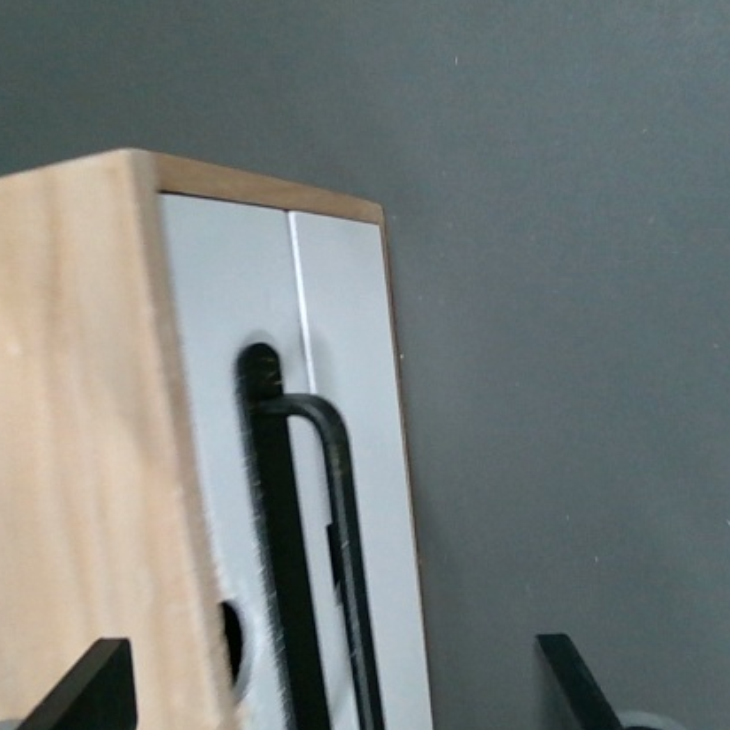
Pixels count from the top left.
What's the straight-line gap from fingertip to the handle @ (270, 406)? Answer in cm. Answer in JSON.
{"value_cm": 12.0}
